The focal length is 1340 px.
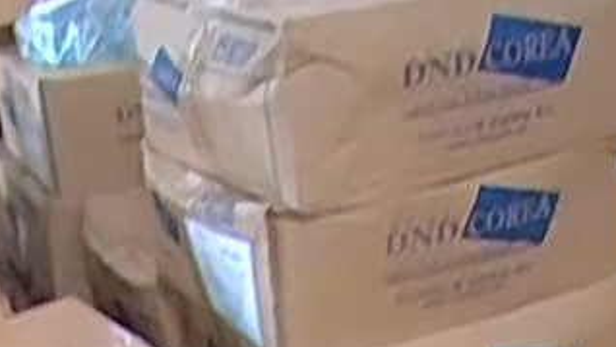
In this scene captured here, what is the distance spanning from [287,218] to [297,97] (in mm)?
85

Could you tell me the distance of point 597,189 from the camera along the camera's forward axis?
1.085m

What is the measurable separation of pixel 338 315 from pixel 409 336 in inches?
2.58

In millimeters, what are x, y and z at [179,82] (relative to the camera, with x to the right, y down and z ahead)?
(-102, -72, 1076)

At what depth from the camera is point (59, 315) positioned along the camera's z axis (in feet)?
3.807

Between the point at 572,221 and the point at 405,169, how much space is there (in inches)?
6.08

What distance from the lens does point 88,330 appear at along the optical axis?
110.0 centimetres

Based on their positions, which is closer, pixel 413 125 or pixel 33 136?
pixel 413 125

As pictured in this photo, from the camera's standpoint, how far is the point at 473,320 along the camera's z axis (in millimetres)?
1013

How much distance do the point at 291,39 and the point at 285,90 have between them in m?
0.045

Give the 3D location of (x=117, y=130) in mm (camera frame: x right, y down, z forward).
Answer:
(-220, -49, 1565)

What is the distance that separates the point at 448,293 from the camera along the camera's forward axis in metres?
1.011

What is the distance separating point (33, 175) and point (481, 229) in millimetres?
795

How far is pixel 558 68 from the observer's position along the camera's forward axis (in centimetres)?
109.1

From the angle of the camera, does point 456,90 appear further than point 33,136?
No

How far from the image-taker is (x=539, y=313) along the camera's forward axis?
3.408 feet

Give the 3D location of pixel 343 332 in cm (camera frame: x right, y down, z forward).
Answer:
(2.6, 11.8, 98.9)

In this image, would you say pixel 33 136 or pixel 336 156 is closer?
pixel 336 156

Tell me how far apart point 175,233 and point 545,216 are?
0.312m

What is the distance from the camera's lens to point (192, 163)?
1114 mm

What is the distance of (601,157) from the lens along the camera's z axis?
1094mm
